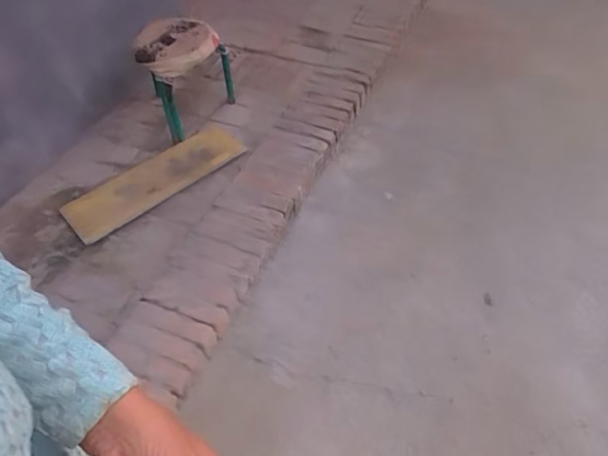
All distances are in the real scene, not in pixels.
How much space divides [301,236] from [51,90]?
2.705ft

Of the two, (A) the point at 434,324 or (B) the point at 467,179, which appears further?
(B) the point at 467,179

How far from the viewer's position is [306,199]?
1.40m

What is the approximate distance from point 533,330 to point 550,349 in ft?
0.18

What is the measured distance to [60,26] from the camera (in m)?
1.43

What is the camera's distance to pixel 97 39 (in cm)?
152.0

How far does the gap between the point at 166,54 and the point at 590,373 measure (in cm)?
135.2

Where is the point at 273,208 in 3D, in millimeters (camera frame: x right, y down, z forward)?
(-87, -54, 1382)

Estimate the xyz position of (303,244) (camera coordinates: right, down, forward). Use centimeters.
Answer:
(-0.1, 4.4, 135.4)

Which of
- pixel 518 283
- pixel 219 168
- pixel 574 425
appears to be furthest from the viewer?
pixel 219 168

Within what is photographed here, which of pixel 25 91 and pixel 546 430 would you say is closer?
pixel 546 430

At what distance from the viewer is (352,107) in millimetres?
1515

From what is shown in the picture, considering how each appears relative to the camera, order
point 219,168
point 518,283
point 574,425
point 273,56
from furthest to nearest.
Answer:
point 273,56 > point 219,168 > point 518,283 > point 574,425

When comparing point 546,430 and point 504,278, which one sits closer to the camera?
point 546,430

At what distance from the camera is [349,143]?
1.48 meters

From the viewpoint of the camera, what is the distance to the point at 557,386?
113.8 cm

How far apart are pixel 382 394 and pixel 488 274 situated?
1.380 feet

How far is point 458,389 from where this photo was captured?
1140mm

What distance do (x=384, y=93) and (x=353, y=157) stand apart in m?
0.25

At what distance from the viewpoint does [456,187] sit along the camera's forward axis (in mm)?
1439

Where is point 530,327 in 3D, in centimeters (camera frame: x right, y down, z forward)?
(55.7, 24.5, 121.3)

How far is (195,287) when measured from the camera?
1.27 meters

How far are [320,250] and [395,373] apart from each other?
1.220ft
